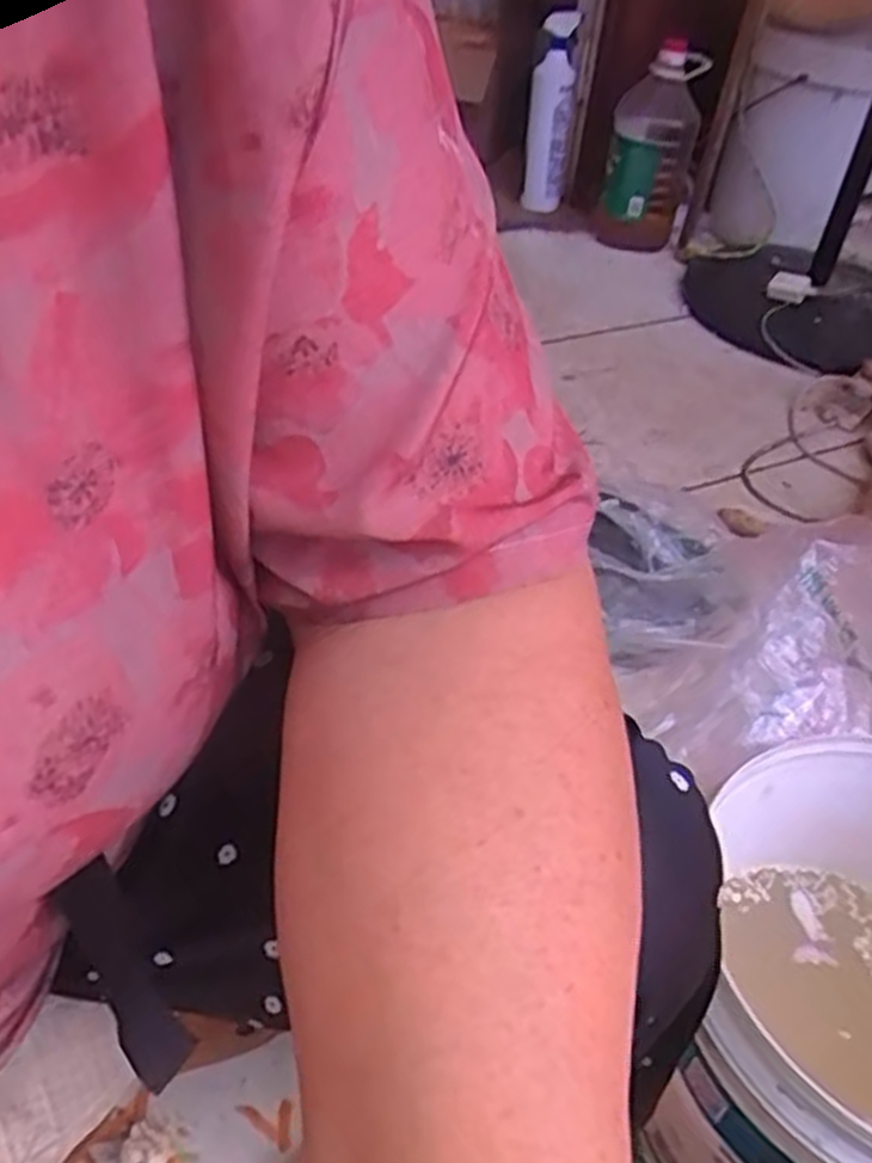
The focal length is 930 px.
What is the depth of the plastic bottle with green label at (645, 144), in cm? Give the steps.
Edges: (672, 36), (631, 251)
True span ≈ 40.8 cm
Span in pixels = √((672 - 631)² + (251 - 36)²) = 219 px
Depth = focal length · true span / span in pixels = 930 · 40.8 / 219 = 173.3 cm
